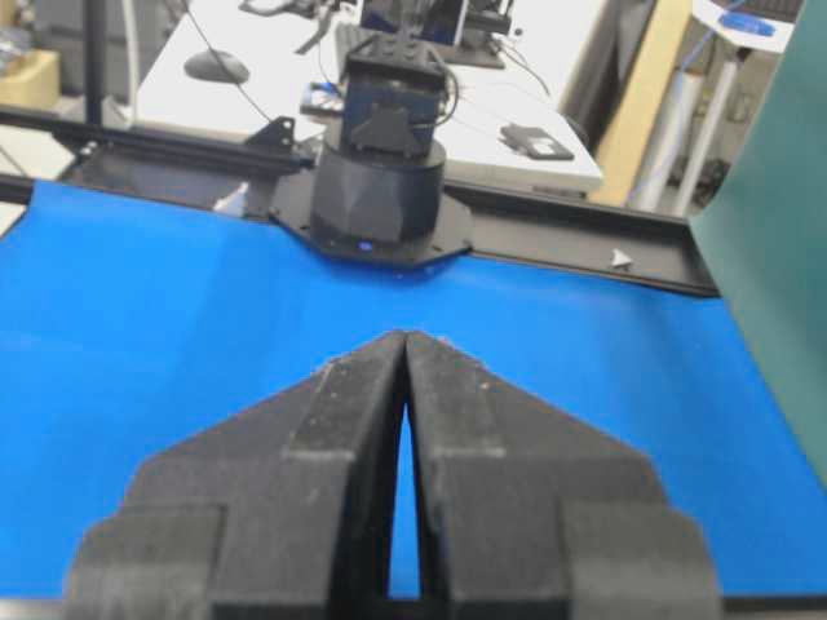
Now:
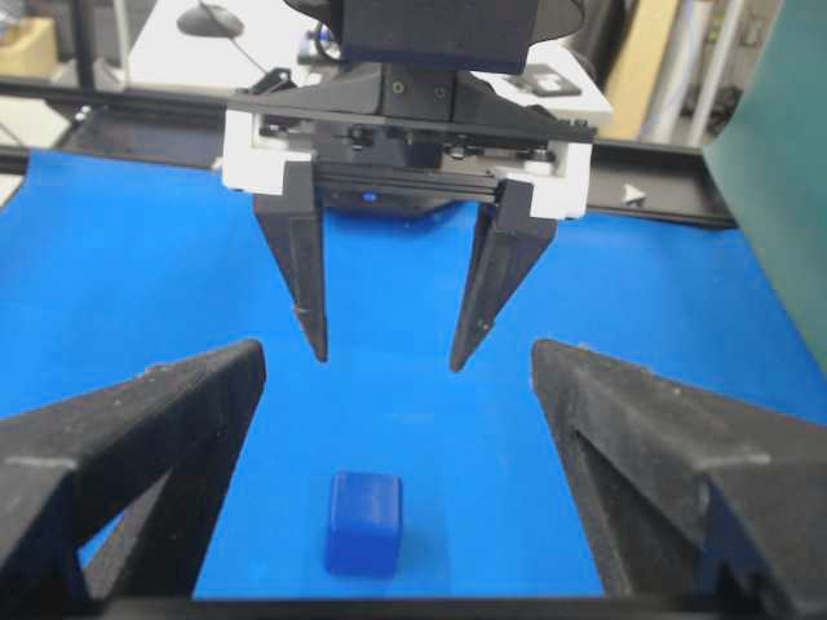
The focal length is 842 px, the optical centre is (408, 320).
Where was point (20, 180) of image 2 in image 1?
[22, 209]
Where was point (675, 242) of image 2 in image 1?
[659, 307]
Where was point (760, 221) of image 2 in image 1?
[742, 292]
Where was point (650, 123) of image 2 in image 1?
[638, 191]
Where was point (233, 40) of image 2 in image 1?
[239, 86]
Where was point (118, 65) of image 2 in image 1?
[125, 103]
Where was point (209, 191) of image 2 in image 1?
[211, 232]
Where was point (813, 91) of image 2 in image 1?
[797, 171]
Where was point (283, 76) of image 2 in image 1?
[287, 125]
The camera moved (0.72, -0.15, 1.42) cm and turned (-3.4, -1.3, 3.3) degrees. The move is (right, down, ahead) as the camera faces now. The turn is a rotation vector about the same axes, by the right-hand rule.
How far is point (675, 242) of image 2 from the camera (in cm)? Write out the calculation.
In image 1: (659, 307)
Lens distortion: small
Corrected for the turn = (659, 307) rotated by (3.4, 1.3, -3.3) degrees = (678, 242)
Shift in x = 678 - 675 = 3 px, too small to triangulate
Depth ≈ 81.5 cm
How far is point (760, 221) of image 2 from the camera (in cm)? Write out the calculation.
In image 1: (742, 292)
Lens distortion: small
Corrected for the turn = (742, 292) rotated by (3.4, 1.3, -3.3) degrees = (762, 221)
Shift in x = 762 - 760 = 2 px, too small to triangulate
Depth ≈ 82.1 cm
